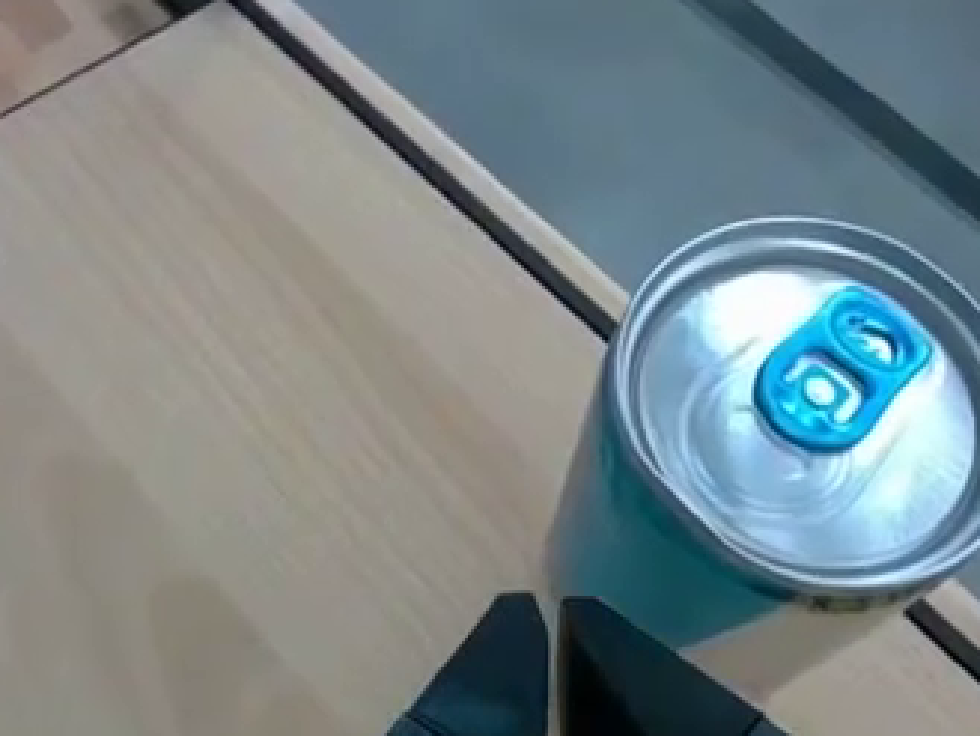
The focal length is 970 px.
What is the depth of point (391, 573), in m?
0.246
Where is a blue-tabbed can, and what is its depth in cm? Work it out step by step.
Pixel: (805, 451)
Opposite edges: (604, 352), (977, 552)
Span in the image = √((977 - 604)² + (552 - 352)²) = 423 px
Real span ≈ 4.9 cm
Distance from the camera = focal length × real span / span in the image = 970 × 4.9 / 423 = 11.2 cm
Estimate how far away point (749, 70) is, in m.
1.511
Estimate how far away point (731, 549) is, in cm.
10.8
